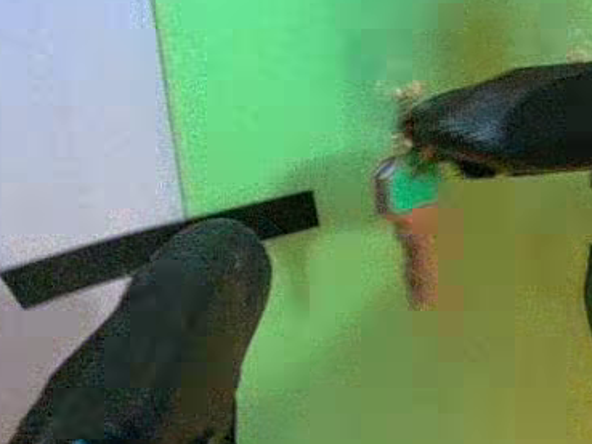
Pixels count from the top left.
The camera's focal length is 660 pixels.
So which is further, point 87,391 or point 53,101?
point 53,101

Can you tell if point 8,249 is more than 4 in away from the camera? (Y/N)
Y

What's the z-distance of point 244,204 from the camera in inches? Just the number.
10.3

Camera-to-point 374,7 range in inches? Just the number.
10.1

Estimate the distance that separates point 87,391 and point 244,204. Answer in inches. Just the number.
7.8

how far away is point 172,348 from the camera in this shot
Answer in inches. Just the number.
2.8

